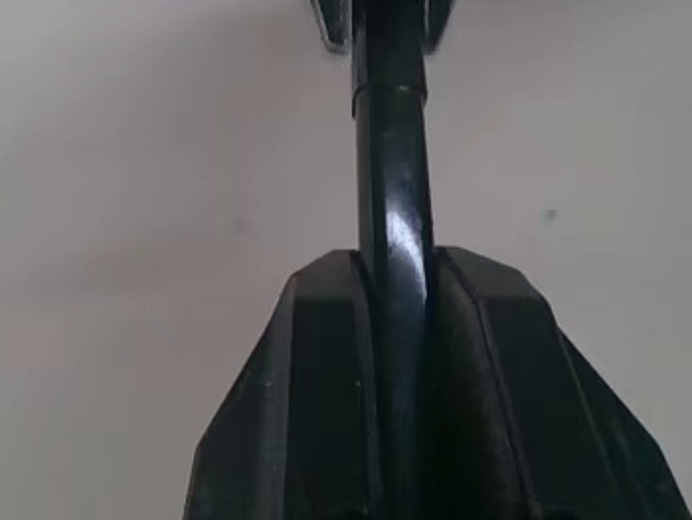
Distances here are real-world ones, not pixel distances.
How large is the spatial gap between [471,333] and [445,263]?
0.02 metres

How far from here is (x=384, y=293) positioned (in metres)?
0.09

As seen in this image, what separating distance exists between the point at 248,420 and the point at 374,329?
2.1 cm

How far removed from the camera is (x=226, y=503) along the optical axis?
6.2cm

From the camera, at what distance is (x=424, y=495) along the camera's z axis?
0.08 metres

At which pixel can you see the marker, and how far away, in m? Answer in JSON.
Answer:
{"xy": [392, 200], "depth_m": 0.094}

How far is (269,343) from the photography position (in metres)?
0.07

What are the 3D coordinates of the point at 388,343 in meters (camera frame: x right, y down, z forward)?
(0.004, 0.009, 0.083)

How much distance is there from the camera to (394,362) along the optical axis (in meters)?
0.08

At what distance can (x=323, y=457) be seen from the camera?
0.06 metres

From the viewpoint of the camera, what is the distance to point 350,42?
111mm

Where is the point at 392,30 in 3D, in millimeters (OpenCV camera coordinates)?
(6, -32, 108)

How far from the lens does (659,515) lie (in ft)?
0.20
